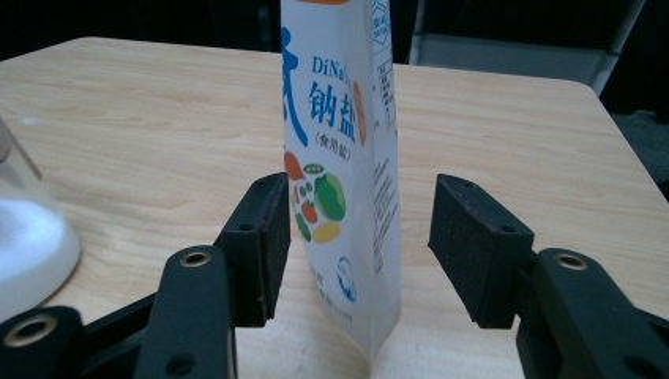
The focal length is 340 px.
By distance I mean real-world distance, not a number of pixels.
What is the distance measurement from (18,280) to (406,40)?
5.307 feet

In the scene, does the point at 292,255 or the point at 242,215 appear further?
the point at 292,255

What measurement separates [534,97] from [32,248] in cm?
44.5

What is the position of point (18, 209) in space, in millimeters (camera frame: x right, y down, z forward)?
(-156, 10, 169)

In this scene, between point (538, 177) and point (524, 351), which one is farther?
point (538, 177)

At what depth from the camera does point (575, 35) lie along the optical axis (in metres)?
1.260

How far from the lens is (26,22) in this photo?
3.469 feet

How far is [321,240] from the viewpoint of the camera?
14.4 cm

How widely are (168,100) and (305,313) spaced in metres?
0.319

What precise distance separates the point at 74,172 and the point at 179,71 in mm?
231

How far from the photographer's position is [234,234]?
73mm

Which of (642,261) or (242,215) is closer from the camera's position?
(242,215)

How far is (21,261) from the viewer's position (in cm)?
16.9

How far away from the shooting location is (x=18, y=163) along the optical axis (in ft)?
0.568

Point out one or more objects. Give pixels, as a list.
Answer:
- pouch (343, 158)

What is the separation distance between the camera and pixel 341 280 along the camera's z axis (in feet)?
0.466

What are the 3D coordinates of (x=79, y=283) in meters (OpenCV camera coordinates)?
(-0.144, 0.053, 0.193)

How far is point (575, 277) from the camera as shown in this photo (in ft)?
0.206
